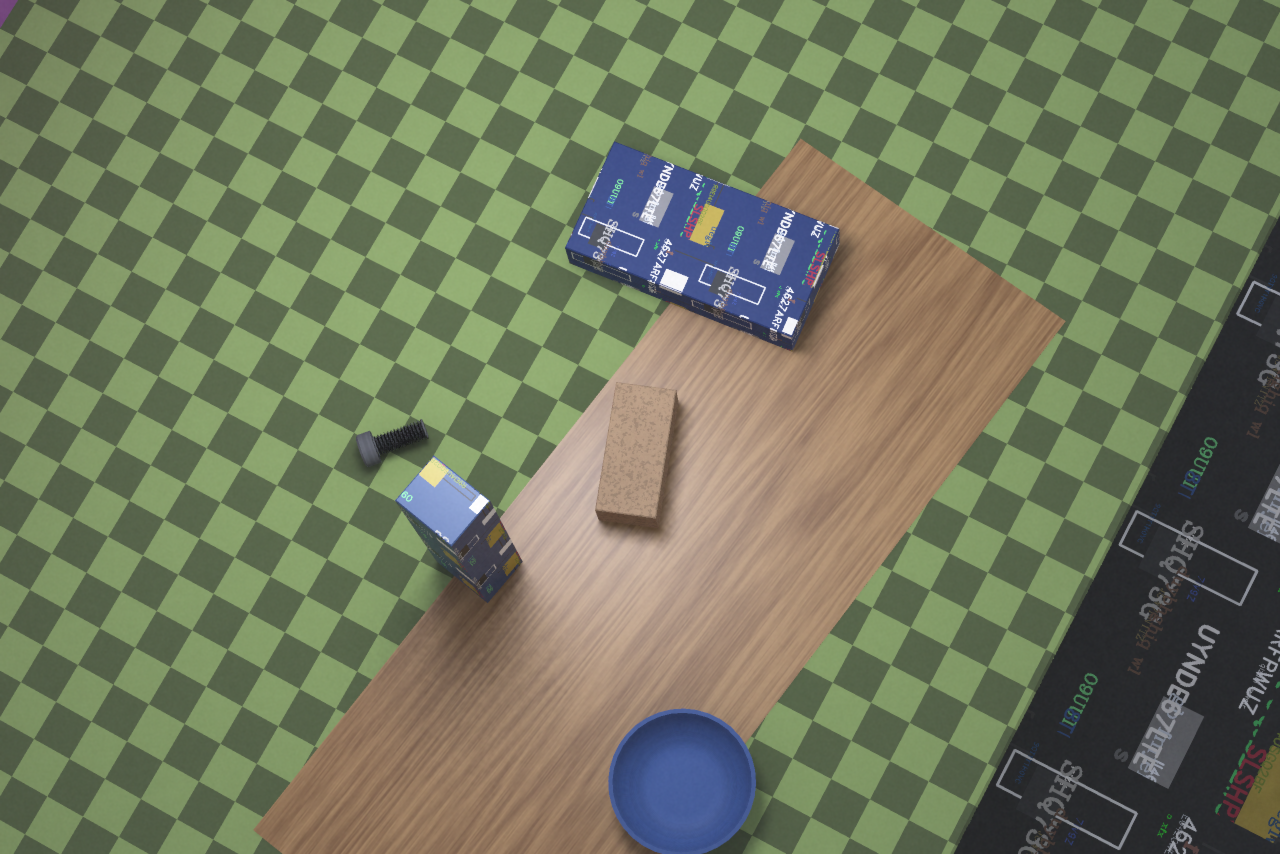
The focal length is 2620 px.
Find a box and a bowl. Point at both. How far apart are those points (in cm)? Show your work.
Box: at (637, 455), depth ≈ 187.6 cm
Bowl: at (682, 782), depth ≈ 184.2 cm
Gap in the image plane ≈ 23.1 cm
Depth gap = 187.6 − 184.2 = 3.4 cm
Total distance = √(gap in the image plane² + depth gap²) = √(23.1² + 3.4²) = 23.3 cm
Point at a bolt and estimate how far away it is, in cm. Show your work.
Location: (388, 441)
Edges: (360, 451), (425, 430)
Apparent size = √((425 − 360)² + (451 − 430)²) = 68 px
Physical size ≈ 4.9 cm
Distance from the camera = focal length × physical size ÷ apparent size = 2620 × 4.9 ÷ 68 = 188.8 cm
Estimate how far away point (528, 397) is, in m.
1.928
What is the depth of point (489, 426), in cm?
192.4
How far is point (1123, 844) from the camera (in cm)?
244.5
